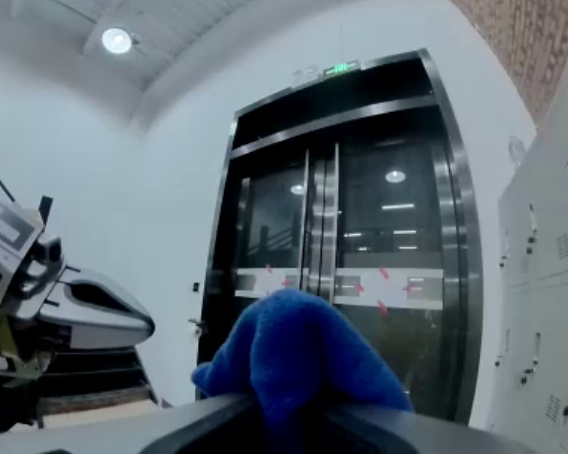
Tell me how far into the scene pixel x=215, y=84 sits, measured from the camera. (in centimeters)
Looks like 305 cm.
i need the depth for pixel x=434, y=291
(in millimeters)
Somewhere near 1138 mm.
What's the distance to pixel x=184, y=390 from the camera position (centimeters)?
Approximately 162 cm.
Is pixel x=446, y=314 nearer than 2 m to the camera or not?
Yes
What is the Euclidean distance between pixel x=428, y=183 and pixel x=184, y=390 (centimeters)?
It's about 263 cm.
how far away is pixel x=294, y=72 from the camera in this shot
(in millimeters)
Close to 2195 mm.
